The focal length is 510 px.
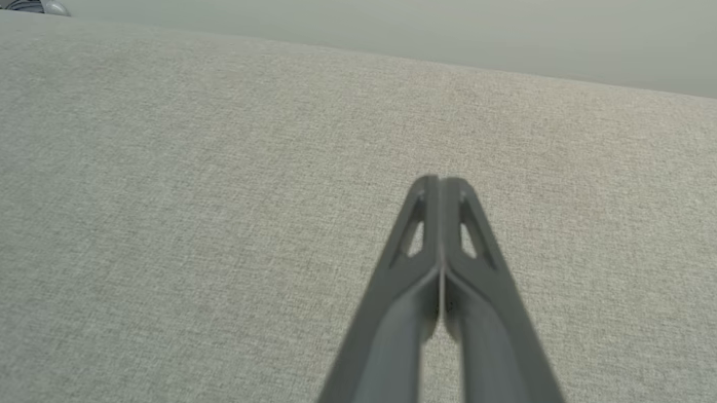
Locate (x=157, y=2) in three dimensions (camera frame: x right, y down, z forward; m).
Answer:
(-0.295, -0.294, 0.754)

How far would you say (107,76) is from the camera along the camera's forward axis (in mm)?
412

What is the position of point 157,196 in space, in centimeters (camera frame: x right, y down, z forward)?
(-11.5, -0.4, 31.0)

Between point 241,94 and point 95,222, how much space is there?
0.466 feet

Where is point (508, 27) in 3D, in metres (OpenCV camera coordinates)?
(0.191, -0.220, 0.604)

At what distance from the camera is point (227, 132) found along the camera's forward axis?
354 millimetres

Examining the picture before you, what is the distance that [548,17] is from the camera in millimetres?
581

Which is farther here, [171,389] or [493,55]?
[493,55]

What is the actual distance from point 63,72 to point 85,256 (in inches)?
8.28

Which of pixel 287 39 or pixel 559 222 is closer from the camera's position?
pixel 559 222

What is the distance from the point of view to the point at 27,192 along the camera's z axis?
0.317 meters

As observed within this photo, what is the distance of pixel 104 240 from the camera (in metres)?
0.289

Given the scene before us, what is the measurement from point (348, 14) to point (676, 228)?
1.670 ft

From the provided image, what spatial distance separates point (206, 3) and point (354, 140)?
0.500m

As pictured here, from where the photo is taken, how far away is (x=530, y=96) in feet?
1.319

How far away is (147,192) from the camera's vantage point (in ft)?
1.025

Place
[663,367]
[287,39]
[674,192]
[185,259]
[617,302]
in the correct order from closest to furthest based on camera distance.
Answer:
[663,367] → [617,302] → [185,259] → [674,192] → [287,39]

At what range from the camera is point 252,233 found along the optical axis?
28.8cm

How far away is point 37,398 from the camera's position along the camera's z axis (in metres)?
0.235

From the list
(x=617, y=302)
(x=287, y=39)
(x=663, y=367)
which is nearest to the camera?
(x=663, y=367)

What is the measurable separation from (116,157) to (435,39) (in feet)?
1.452

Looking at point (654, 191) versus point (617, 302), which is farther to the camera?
point (654, 191)

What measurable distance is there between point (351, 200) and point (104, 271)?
131 millimetres
